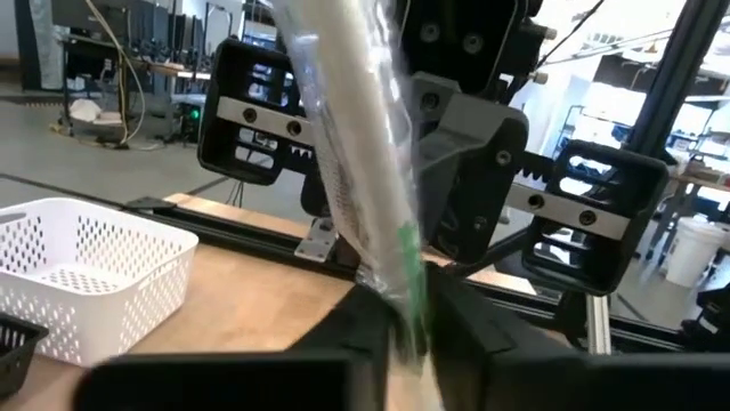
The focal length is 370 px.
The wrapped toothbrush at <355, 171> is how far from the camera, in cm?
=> approx. 7.1 cm
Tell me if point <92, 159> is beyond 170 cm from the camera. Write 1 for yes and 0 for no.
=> 1
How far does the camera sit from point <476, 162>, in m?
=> approx. 0.133 m
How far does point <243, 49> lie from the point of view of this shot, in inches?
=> approx. 5.9 in
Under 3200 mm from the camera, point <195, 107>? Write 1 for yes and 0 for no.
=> 0
